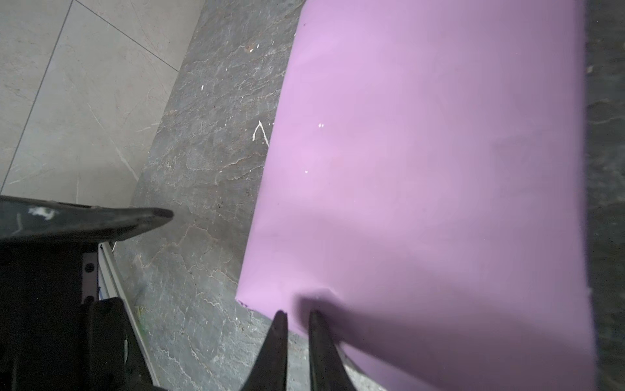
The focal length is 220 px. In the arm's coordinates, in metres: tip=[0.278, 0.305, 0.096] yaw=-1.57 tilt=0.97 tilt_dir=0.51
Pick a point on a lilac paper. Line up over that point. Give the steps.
Lilac paper: pixel (417, 225)
Going straight down, the gripper lands at: (303, 318)
Offset right in the image ~ 0.052 m
Offset up in the image ~ 0.033 m
Image right, in the arm's axes = (cos(yaw), sin(yaw)) = (cos(-1.57), sin(-1.57)) = (0.001, -1.000)
Image up, in the arm's axes = (-sin(yaw), cos(yaw)) = (1.000, 0.001)
Move = offset right * image right + offset up * image up = 0.052 * (0.001, -1.000) + 0.033 * (1.000, 0.001) = (0.033, -0.052) m
Goal = tip + move = (0.278, 0.305) + (0.033, -0.052) = (0.311, 0.253) m
Distance to move = sqrt(0.033**2 + (-0.052)**2) = 0.062 m
Lined up already (within 0.02 m)? 0.062 >= 0.02, so no
